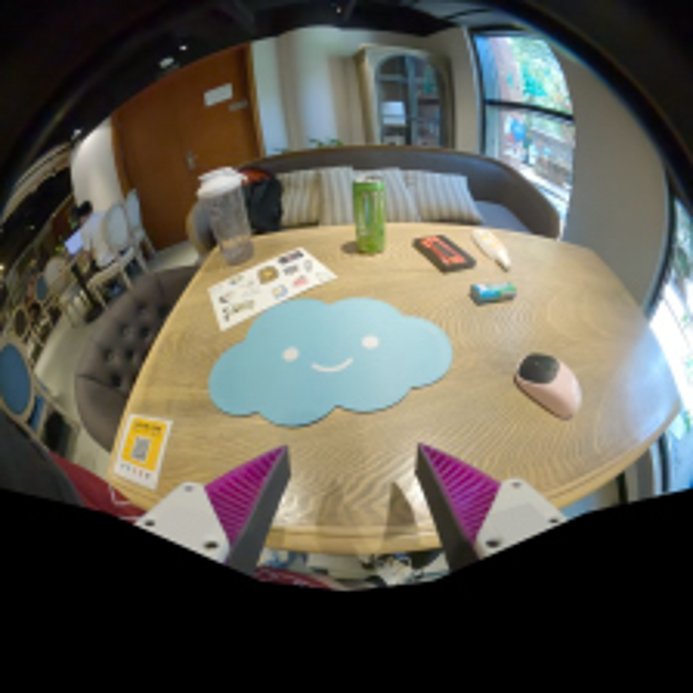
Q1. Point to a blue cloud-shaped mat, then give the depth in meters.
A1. <329, 363>, 0.336 metres

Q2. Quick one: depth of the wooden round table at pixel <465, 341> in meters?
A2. 0.343 metres

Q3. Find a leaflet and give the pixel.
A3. <270, 286>

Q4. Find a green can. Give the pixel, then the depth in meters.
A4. <369, 211>, 0.444 metres

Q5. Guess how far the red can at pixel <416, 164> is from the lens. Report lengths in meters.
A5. red can not found

